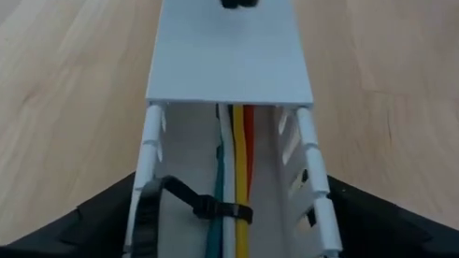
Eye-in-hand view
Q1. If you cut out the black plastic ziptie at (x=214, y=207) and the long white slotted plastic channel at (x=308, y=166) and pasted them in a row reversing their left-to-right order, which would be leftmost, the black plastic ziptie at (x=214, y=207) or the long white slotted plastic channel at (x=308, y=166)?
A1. the long white slotted plastic channel

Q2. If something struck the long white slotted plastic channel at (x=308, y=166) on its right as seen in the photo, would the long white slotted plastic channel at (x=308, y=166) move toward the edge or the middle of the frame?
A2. the middle

